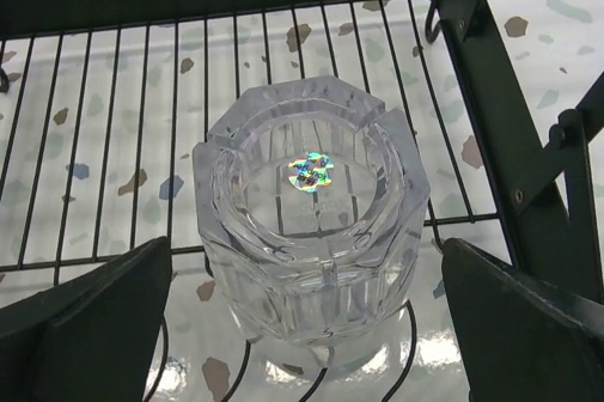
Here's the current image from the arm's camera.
Question: lateral offset of the dish rack seen at (52, 59) from the gripper fingers?
Answer: left by 167 millimeters

Question: Question for the scene: gripper goes 240 millimeters ahead in its facing direction — is the dish rack seen at (52, 59) still beyond it? Yes or no?
Answer: no

